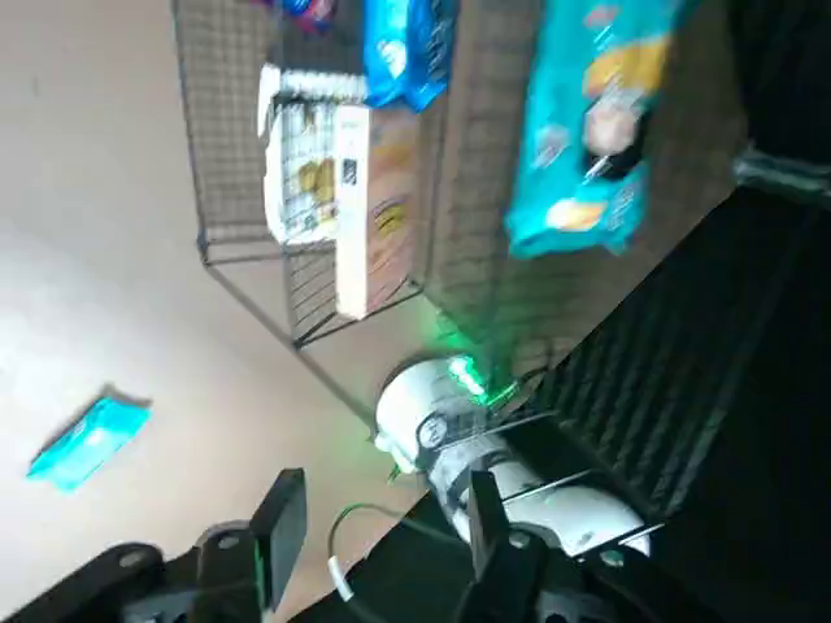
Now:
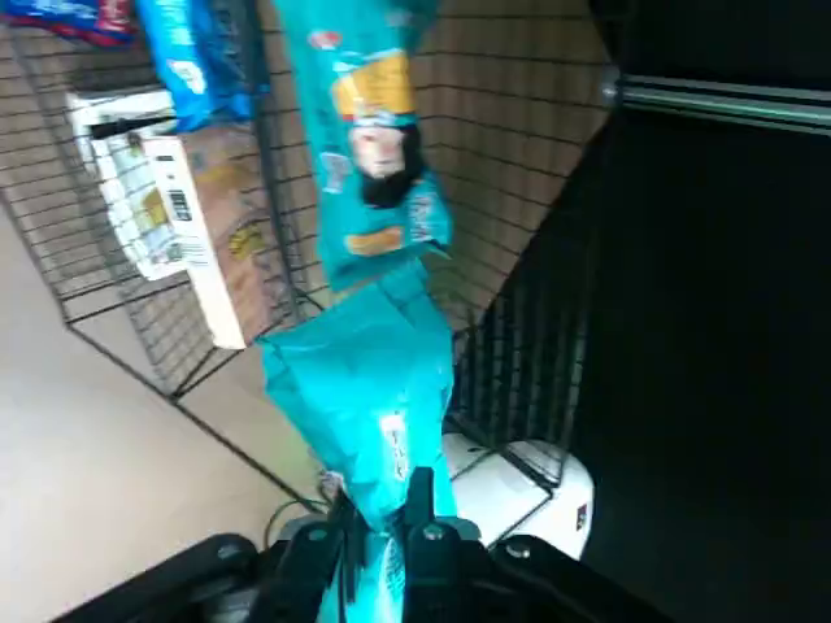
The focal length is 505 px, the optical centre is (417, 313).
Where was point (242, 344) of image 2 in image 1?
[360, 315]
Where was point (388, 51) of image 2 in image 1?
[654, 38]
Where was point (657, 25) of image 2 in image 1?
[816, 106]
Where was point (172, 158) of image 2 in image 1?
[356, 126]
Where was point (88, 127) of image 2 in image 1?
[271, 96]
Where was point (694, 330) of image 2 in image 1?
[795, 423]
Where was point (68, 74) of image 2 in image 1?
[268, 48]
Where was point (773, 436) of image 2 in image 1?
out of view
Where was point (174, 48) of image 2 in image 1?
[389, 28]
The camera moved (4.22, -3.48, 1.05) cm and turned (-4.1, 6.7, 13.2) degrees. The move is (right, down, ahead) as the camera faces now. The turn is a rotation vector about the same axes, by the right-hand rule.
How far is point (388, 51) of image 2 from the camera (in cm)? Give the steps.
In image 1: (654, 38)
Lens distortion: small
Without the rotation = (654, 38) rotated by (4.1, -6.7, -13.2) degrees = (523, -40)
Parallax in x = 523 - 388 = 135 px
Pixels from centre = 523 - 417 = 106 px
Depth = (focal length * move right - pixels from centre * move ahead) / parallax = (505 * 4.22 - 106 * 1.05) / 135 = (2131.1 - 111.3) / 135 = 2019.8 / 135 = 15.0 cm
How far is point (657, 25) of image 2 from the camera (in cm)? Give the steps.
In image 1: (816, 106)
Lens distortion: small
Without the rotation = (816, 106) rotated by (4.1, -6.7, -13.2) degrees = (683, 3)
Parallax in x = 683 - 657 = 26 px
Pixels from centre = 683 - 417 = 266 px
Depth = (focal length * move right - pixels from centre * move ahead) / parallax = (505 * 4.22 - 266 * 1.05) / 26 = (2131.1 - 279.3) / 26 = 1851.8 / 26 = 71.2 cm
